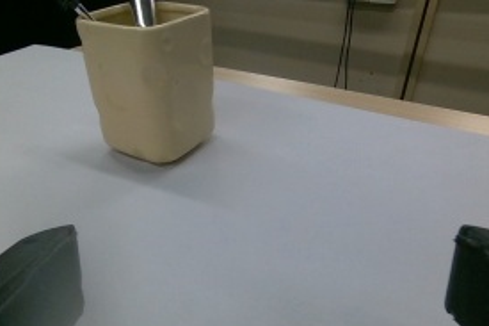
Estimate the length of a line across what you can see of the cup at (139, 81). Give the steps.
Physical span ≈ 9.5 cm
Opposite edges: (91, 85), (212, 77)
Apparent span = sqrt((212 - 91)^2 + (85 - 77)^2) = 121 px
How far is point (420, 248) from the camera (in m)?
0.240
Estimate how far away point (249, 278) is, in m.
0.224
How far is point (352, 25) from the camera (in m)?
1.339
